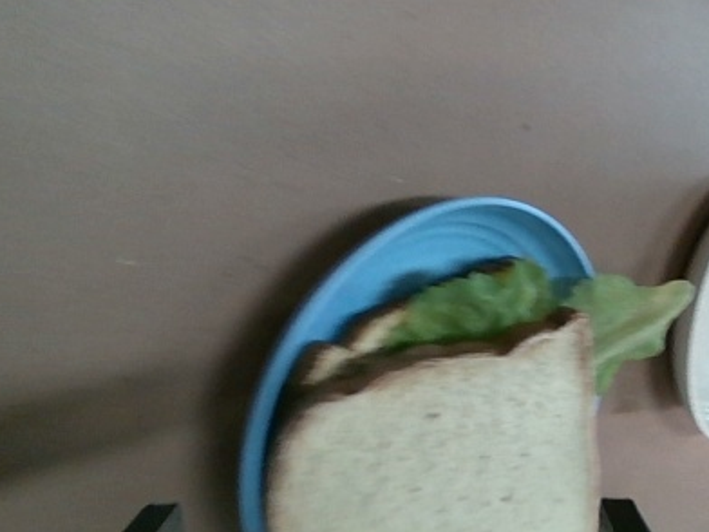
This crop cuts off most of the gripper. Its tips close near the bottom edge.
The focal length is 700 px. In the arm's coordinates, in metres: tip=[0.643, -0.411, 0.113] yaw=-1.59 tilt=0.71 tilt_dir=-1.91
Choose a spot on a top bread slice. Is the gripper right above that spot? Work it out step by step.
Top bread slice: at (436, 471)
Where the gripper would land: (203, 354)
Gap right in the picture ~ 0.071 m
Gap up in the picture ~ -0.059 m
Picture right, in the arm's axes = (cos(yaw), sin(yaw)) = (cos(-1.59), sin(-1.59)) = (-0.019, -1.000)
Picture up, in the arm's axes = (-sin(yaw), cos(yaw)) = (1.000, -0.019)
Move = gap right * picture right + gap up * picture up = 0.071 * (-0.019, -1.000) + (-0.059) * (1.000, -0.019) = (-0.060, -0.070) m
New position = tip + move = (0.643, -0.411) + (-0.060, -0.070) = (0.583, -0.481) m
Distance to move = sqrt((-0.060)**2 + (-0.070)**2) = 0.092 m
Lined up (within 0.02 m)? 0.092 >= 0.02, so no
